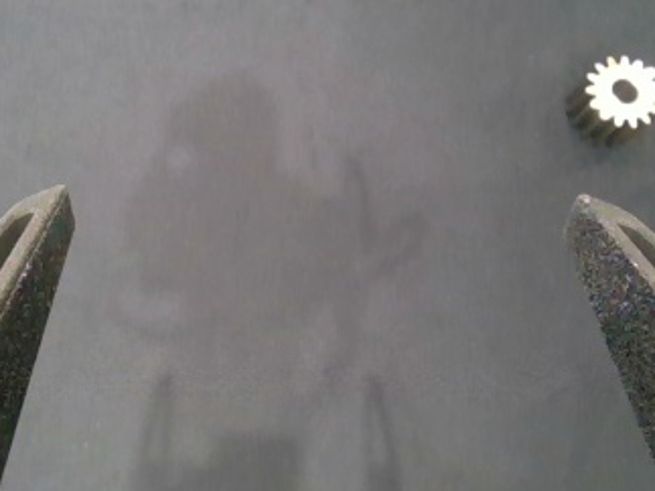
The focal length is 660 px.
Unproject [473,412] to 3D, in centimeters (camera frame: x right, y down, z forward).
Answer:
(7.2, 8.4, 34.0)

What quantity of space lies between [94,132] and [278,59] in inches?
4.39

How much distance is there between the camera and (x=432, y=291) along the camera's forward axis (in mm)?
352

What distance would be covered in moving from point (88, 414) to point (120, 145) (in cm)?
14.2

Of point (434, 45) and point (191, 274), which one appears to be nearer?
point (191, 274)

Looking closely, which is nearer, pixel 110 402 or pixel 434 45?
pixel 110 402

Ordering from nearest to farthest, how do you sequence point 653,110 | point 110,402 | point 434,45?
point 110,402
point 653,110
point 434,45

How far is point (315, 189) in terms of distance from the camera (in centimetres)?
35.7

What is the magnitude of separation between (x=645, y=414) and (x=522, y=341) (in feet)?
0.833

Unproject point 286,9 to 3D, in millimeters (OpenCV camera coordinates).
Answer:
(-24, -138, 381)

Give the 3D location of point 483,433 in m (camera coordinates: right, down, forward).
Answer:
(0.077, 0.093, 0.338)

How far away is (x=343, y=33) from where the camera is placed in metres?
0.381

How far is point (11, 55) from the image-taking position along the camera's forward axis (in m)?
0.353

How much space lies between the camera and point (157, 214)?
0.343m

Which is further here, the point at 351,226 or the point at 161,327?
the point at 351,226

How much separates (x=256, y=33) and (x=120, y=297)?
0.552 feet

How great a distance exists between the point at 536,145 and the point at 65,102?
26.3 centimetres

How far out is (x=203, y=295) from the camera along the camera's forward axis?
13.26 inches

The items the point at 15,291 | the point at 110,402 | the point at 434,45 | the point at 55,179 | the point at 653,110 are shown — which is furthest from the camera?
the point at 434,45

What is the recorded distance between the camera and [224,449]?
1.052ft

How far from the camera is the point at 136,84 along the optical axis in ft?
1.175

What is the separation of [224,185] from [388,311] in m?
0.109

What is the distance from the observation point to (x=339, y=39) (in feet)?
1.246
